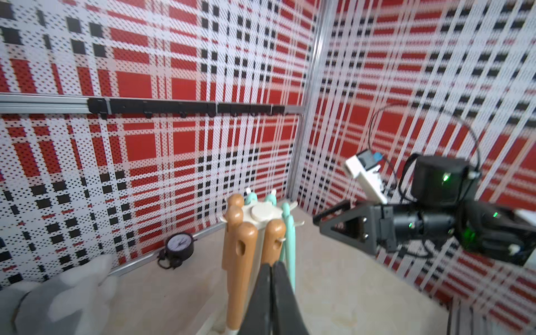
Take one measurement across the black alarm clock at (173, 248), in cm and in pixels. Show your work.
Actual span ~ 8.4 cm
Edge pixels: (165, 244), (188, 257)
Span in the image = sqrt((188 - 165)**2 + (257 - 244)**2) = 26 px
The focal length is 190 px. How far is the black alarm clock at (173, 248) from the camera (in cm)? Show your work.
Depth = focal length * actual span / span in the image = 190 * 8.4 / 26 = 61.4 cm
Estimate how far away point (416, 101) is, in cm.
62.4
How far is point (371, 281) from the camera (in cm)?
64.6
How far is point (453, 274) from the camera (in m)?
0.631
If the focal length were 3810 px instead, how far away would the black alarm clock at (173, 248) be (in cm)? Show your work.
Depth = focal length * actual span / span in the image = 3810 * 8.4 / 26 = 1230.9 cm
